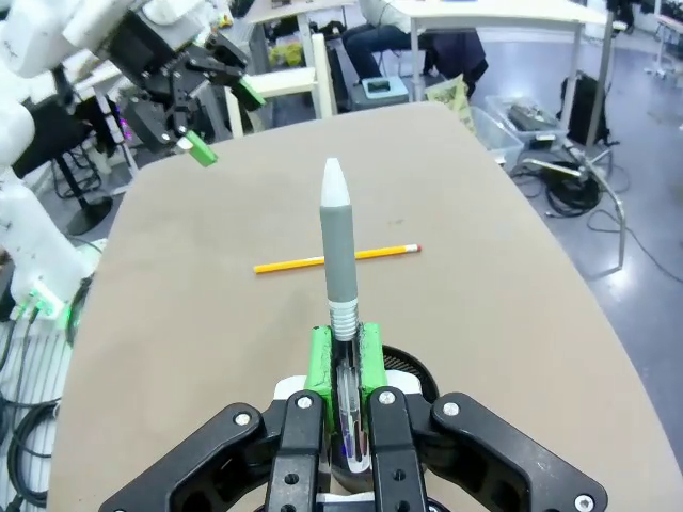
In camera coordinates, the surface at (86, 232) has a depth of 208 cm.
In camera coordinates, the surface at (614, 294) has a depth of 129 cm.
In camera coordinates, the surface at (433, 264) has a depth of 40 cm.
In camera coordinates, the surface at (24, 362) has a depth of 53 cm.
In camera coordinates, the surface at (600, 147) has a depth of 187 cm.
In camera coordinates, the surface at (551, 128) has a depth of 183 cm.
